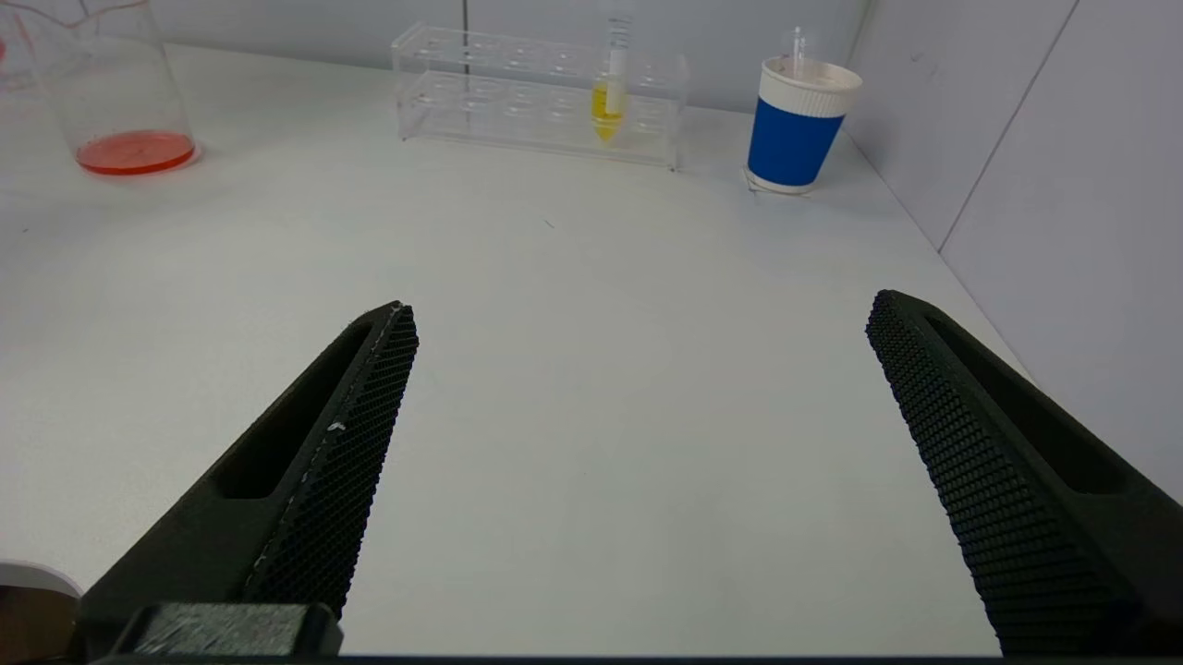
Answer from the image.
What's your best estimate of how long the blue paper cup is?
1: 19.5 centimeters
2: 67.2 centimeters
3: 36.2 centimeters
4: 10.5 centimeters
4
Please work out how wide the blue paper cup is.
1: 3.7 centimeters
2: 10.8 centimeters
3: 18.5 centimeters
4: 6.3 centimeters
4
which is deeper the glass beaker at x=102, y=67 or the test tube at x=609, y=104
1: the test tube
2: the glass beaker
1
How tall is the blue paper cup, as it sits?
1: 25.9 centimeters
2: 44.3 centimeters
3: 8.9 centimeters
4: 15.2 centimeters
3
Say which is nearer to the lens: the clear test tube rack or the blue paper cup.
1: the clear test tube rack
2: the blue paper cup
2
